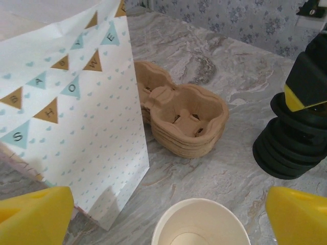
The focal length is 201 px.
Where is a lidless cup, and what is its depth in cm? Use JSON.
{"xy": [200, 224], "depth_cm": 24.8}
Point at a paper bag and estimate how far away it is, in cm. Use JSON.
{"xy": [67, 102], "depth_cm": 13.2}
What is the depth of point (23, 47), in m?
0.090
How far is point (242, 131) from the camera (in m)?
0.381
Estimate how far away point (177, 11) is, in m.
0.732
